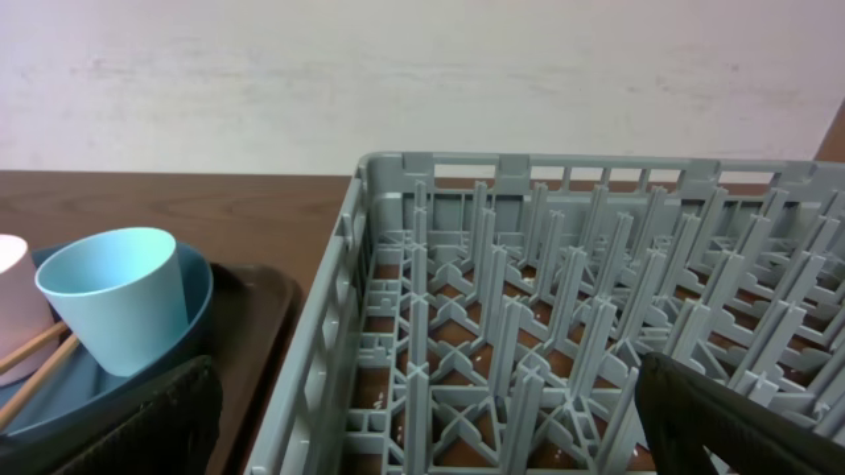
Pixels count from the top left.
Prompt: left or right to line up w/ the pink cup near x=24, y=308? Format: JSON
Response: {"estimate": "left"}

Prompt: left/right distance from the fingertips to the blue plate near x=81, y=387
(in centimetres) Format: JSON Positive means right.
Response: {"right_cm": -22.9}

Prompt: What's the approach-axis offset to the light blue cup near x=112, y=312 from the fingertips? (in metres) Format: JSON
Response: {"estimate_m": 0.139}

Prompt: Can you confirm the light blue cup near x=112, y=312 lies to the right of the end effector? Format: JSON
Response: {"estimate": false}

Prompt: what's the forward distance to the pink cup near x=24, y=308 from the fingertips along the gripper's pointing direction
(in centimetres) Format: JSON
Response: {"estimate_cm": 15.7}

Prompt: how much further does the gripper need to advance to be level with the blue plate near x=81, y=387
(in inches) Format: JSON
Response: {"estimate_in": 5.7}

